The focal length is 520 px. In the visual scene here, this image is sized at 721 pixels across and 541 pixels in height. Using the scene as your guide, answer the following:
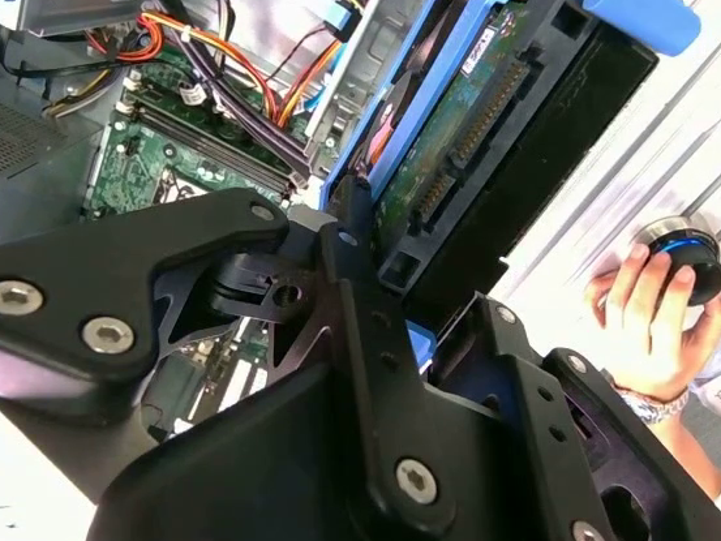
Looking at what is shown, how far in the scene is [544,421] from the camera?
0.09 m

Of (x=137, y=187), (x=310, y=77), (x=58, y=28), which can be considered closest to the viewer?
(x=58, y=28)

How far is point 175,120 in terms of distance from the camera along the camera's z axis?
0.39 meters

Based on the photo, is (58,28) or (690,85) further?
(690,85)

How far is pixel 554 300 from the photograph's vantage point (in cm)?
49.5

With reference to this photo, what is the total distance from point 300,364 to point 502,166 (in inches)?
2.31

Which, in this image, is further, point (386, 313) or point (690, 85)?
point (690, 85)

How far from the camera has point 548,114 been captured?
103 millimetres

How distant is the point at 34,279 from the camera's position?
0.07m

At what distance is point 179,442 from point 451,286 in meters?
0.08

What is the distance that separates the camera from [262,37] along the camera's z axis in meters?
0.39

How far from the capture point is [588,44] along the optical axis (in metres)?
0.10

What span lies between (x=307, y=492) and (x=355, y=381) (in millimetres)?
17

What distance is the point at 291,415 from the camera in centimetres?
7.4

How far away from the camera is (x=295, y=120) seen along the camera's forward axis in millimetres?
356

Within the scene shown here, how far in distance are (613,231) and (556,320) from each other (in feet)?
0.34

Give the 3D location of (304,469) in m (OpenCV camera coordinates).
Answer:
(-0.007, 0.026, 0.067)

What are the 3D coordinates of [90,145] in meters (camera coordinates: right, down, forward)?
(-0.223, -0.103, 0.421)

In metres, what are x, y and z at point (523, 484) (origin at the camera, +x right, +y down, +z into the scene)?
(0.024, 0.032, 0.077)

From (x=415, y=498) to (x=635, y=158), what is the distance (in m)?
0.44

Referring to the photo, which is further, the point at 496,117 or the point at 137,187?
the point at 137,187

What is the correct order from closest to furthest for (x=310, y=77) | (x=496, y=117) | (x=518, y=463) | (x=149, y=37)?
1. (x=518, y=463)
2. (x=496, y=117)
3. (x=310, y=77)
4. (x=149, y=37)

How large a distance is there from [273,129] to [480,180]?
0.844 ft
